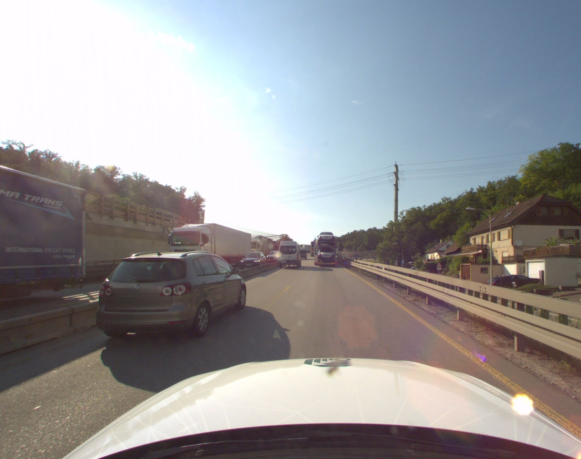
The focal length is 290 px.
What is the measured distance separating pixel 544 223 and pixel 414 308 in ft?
121

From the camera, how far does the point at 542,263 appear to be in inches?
1008

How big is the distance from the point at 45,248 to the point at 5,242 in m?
1.15

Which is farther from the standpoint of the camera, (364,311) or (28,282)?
(28,282)

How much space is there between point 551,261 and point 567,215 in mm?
11732

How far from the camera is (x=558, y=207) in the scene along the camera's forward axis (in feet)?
103

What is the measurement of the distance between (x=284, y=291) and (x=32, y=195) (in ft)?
27.6

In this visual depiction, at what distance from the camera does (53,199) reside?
1055 centimetres

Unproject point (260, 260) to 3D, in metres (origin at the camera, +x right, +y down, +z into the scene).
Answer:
(-2.65, 2.86, 27.05)

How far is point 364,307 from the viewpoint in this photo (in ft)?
24.2

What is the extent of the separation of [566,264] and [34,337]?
33.7m

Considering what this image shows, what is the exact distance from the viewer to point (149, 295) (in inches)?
171

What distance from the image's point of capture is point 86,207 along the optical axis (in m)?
11.7

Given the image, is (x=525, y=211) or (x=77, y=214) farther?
(x=525, y=211)

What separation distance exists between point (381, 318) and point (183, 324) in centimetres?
403

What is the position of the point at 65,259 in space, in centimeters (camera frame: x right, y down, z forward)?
(-763, 105, 1082)

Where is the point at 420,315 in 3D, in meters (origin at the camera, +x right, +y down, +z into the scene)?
(3.03, 1.97, 6.22)

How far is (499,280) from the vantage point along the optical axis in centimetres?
2356

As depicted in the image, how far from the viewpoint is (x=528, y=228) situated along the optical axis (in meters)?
31.6

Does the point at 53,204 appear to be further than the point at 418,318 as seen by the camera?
Yes

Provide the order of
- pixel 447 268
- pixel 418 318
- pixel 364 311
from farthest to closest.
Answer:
pixel 447 268
pixel 364 311
pixel 418 318

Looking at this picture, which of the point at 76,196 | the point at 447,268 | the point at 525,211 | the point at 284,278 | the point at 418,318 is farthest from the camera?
the point at 447,268

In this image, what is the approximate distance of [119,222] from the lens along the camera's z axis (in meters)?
24.0
